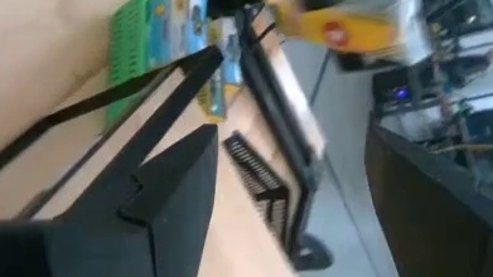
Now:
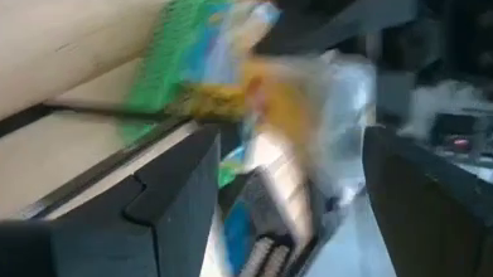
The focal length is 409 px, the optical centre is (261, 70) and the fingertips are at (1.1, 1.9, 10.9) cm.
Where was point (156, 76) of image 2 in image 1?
[130, 69]
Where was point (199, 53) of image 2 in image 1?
[159, 40]
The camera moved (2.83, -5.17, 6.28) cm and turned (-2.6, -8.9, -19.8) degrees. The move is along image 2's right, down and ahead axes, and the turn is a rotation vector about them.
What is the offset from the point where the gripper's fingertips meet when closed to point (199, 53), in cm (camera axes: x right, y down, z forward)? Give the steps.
Same point in image 1: (159, 40)
Lens distortion: small
Without the rotation = (159, 40) rotated by (2.6, 8.9, 19.8) degrees = (242, 1)
Parallax in y = 1 − 53 = -52 px
Pixels from centre = 1 − 70 = -69 px
Depth = (focal length × move down − pixels from centre × move ahead) ÷ parallax = (409 × (-5.17) − (-69) × 6.28) ÷ (-52) = (-2114.53 − (-433.32)) ÷ (-52) = -1681.21 ÷ (-52) = 32.3 cm
Right of the camera = (x − centre x) × depth ÷ focal length = (199 − 261) × 32.3 ÷ 409 = -4.9 cm
Down from the camera = (y − centre y) × depth ÷ focal length = (53 − 70) × 32.3 ÷ 409 = -1.3 cm
Offset = (right, down, depth) − fingertips = (-4.9, -1.3, 32.3) − (1.1, 1.9, 10.9) = (-6.0, -3.2, 21.4) cm
Would the fingertips close on that exact spot? no
